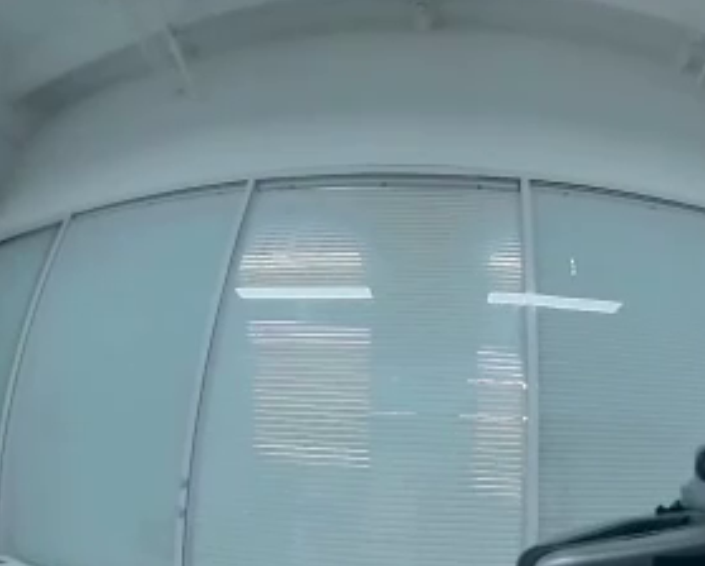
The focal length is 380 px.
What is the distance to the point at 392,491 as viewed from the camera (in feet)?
3.417

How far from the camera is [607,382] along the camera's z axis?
1.062 metres

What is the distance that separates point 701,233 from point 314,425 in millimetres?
1807

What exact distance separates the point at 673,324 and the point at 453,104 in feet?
4.833

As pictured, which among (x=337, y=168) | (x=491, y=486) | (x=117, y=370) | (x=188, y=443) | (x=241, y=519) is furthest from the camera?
(x=337, y=168)

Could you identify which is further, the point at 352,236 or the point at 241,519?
the point at 352,236

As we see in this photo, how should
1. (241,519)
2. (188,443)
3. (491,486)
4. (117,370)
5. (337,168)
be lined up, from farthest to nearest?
1. (337,168)
2. (117,370)
3. (188,443)
4. (241,519)
5. (491,486)

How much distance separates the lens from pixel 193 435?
1275 millimetres

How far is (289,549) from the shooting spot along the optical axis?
1018 millimetres

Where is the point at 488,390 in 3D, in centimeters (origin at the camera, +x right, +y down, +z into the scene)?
(43.4, 33.4, 114.1)

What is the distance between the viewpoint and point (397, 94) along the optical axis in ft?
6.691

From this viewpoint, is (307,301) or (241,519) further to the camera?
(307,301)

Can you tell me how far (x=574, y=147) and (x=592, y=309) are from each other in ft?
2.926

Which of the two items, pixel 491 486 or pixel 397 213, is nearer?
pixel 491 486

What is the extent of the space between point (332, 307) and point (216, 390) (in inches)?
20.19

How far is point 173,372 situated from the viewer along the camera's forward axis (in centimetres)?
143.3

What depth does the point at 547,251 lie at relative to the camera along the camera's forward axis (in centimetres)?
138.0

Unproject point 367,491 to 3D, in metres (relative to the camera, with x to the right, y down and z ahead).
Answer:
(0.023, 0.630, 1.060)

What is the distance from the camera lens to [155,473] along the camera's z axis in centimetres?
124.0

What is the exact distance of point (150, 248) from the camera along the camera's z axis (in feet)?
5.920

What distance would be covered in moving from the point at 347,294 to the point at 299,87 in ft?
4.617

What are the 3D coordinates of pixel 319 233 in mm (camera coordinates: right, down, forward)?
(-131, -197, 1619)

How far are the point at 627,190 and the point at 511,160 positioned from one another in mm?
532
